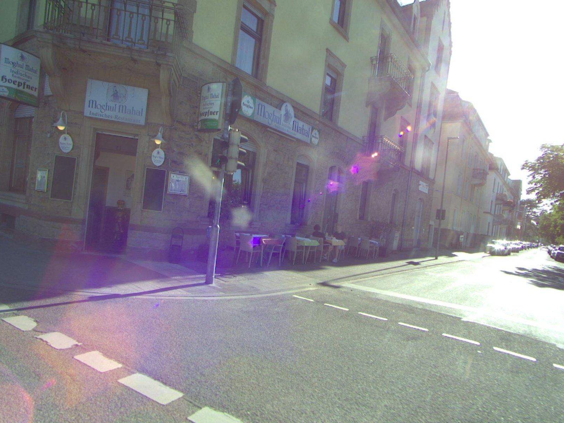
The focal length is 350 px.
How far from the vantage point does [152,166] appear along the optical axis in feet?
26.9

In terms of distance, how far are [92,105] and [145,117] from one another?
112 centimetres

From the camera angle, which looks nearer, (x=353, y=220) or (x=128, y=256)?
(x=128, y=256)

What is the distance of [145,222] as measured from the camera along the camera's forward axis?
818cm

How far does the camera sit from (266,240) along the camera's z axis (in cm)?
931

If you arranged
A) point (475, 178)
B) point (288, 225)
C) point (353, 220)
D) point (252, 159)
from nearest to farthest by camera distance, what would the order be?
1. point (252, 159)
2. point (288, 225)
3. point (353, 220)
4. point (475, 178)

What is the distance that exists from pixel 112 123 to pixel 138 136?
23.2 inches

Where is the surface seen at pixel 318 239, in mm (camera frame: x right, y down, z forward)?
(1245, 899, 11626)

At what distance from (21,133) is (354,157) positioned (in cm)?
1212

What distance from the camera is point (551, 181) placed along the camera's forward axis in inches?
1055

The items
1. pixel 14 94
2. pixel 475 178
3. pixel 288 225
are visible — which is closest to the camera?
pixel 14 94

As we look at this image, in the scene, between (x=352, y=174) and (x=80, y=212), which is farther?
(x=352, y=174)

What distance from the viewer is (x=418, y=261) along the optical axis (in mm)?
17930

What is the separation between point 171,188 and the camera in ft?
27.4

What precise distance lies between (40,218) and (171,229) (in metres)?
2.91

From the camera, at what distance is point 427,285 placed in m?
10.3

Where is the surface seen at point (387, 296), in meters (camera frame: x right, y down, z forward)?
(2.47, 1.91, 8.09)

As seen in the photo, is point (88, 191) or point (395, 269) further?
point (395, 269)

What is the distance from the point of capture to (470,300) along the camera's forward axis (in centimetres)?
856

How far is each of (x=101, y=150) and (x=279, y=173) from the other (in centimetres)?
531

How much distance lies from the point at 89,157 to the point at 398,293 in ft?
26.3

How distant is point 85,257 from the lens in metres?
7.80

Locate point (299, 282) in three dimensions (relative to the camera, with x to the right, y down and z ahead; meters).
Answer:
(0.43, 1.68, 8.52)
